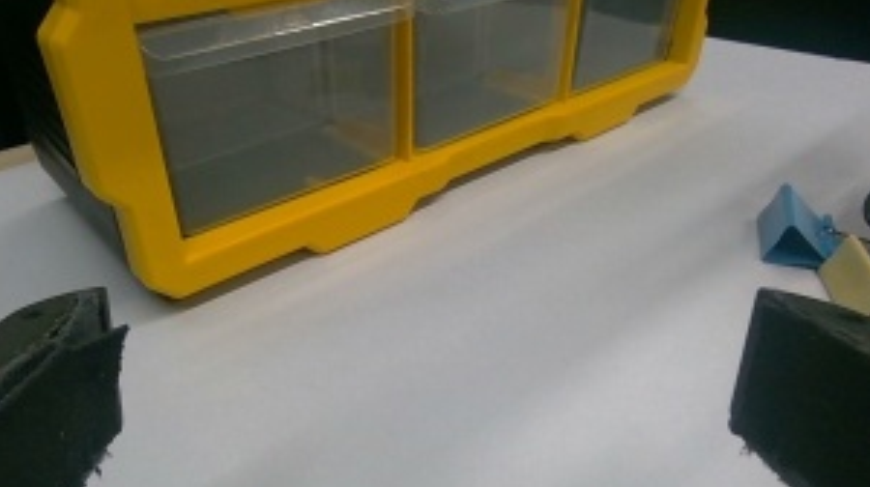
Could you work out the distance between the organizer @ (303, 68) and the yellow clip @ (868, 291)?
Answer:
22.6 centimetres.
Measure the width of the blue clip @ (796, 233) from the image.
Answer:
3.3 centimetres.
